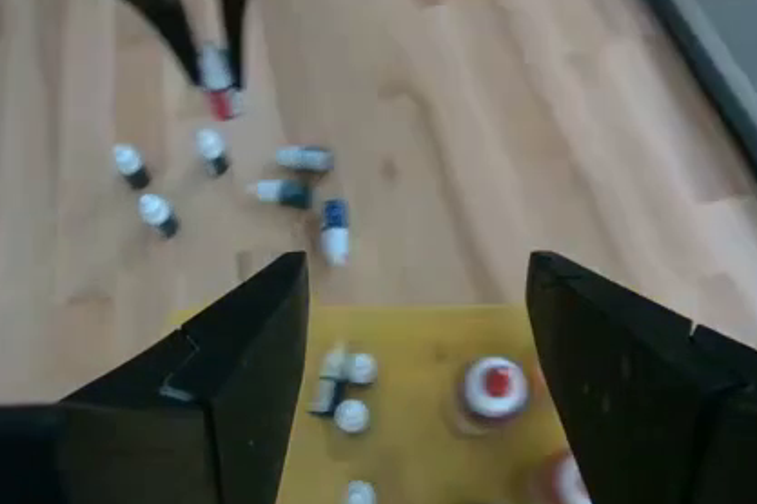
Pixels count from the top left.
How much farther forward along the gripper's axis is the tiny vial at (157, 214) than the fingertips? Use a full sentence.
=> For the fingertips to be even with the tiny vial at (157, 214), the arm must advance 284 millimeters.
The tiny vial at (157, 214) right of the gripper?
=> no
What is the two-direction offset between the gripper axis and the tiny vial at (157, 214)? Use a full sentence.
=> The alignment correction needed for the tiny vial at (157, 214) in gripper coordinates is 163 millimeters left and 111 millimeters down.
